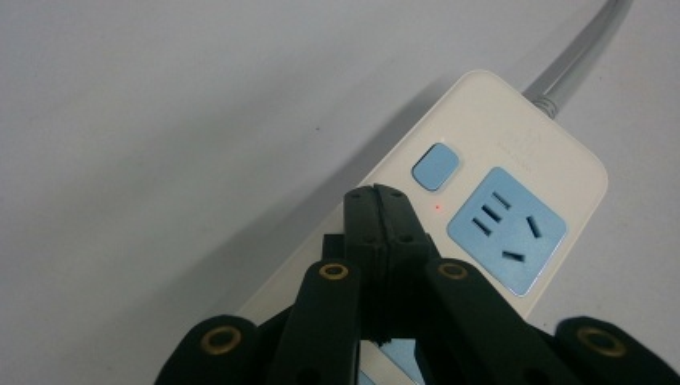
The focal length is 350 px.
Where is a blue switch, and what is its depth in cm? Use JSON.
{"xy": [435, 166], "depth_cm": 12.7}
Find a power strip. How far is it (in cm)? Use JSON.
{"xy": [522, 137], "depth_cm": 13.5}
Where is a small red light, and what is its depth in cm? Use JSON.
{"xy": [438, 207], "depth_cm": 12.3}
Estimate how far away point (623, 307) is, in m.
0.151
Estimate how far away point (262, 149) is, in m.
0.151
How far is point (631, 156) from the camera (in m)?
0.173
